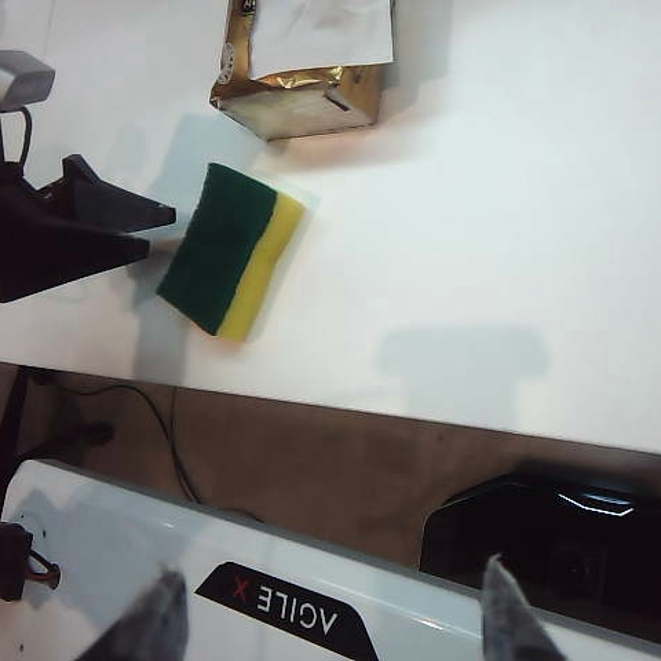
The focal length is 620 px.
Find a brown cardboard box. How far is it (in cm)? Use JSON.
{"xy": [307, 102], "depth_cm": 37.4}
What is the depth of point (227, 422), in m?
1.527
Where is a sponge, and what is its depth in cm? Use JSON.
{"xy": [243, 223], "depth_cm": 40.6}
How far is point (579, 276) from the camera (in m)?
0.307
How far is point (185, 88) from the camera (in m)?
0.512
